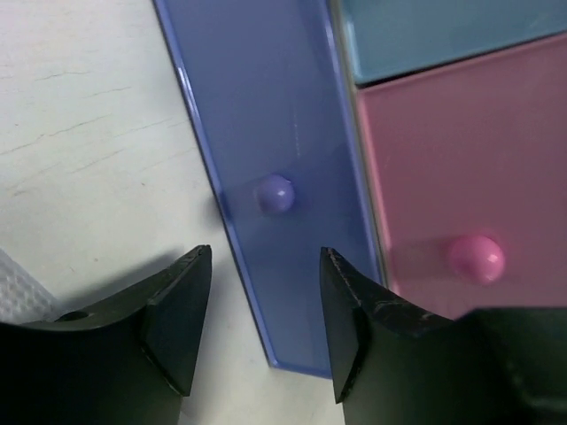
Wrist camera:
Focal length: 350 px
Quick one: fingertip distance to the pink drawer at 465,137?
approx 9.1 cm
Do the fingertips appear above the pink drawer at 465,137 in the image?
no
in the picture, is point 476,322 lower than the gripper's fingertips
yes
